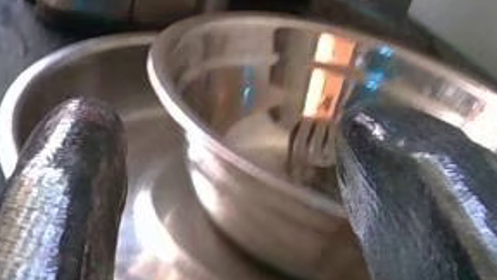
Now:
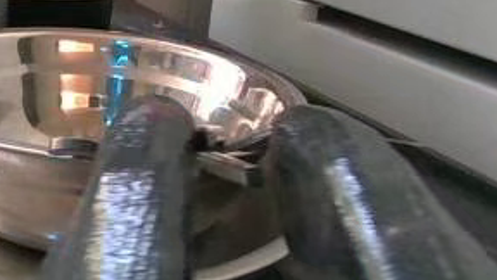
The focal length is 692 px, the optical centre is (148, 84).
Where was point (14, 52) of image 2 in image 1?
[269, 41]
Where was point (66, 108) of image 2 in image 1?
[309, 107]
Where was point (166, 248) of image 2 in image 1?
on the gripper
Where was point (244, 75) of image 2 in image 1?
out of view
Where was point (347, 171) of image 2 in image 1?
on the gripper
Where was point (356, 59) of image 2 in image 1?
out of view
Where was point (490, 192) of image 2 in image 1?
out of view
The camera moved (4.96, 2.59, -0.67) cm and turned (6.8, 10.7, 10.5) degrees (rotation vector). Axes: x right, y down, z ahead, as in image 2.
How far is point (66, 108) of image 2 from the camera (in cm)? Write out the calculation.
Same point in image 1: (309, 107)
Lens distortion: small
Without the rotation = (309, 107) rotated by (-6.8, -10.7, -10.5) degrees = (187, 170)
Disparity in x = 187 - 66 = 121 px
Pixels from centre = 187 - 148 = 39 px
Depth = (focal length * move right - pixels from centre * move ahead) / disparity = (692 * 4.96 - 39 * (-0.67)) / 121 = (3432.32 - (-26.13)) / 121 = 3458.45 / 121 = 28.6 cm
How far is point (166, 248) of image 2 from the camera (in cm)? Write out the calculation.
Same point in image 1: it moves with the camera, so can't triangulate
Estimated depth ≈ 6.3 cm
